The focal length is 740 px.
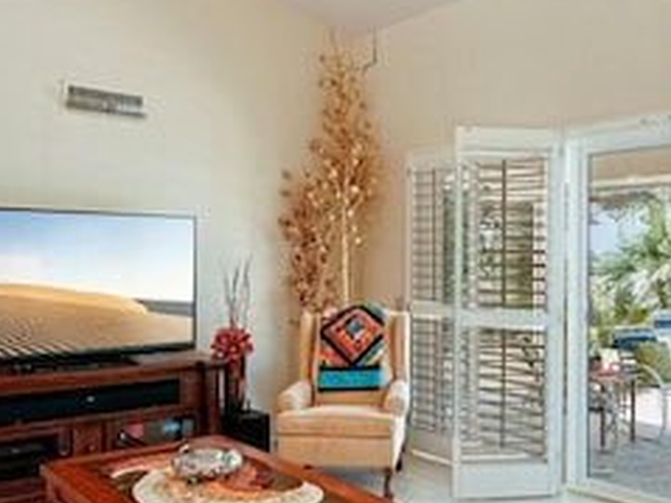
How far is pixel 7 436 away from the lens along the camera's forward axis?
3.76 meters

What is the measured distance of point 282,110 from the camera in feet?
17.1

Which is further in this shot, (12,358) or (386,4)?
(386,4)

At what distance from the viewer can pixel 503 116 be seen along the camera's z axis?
170 inches

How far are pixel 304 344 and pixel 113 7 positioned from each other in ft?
7.46

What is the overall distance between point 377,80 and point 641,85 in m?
2.14

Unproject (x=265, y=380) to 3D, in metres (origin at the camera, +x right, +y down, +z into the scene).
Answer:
(-0.44, 0.89, 5.15)

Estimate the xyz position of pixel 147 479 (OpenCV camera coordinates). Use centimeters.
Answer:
(-62, 78, 261)

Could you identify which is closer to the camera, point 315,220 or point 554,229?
point 554,229

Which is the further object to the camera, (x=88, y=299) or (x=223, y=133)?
(x=223, y=133)

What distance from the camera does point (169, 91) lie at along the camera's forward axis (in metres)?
4.77

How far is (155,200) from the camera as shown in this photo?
472 centimetres

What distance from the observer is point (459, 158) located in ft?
13.0

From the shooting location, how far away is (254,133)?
509 centimetres

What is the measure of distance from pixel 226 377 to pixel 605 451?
245 cm

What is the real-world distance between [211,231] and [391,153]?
52.0 inches

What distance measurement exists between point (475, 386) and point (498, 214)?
98cm

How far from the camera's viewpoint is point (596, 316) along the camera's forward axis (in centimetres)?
463

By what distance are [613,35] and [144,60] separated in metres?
2.75

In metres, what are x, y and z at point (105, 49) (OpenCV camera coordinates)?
(-1.29, -1.17, 4.55)

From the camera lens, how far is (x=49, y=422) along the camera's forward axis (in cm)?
386
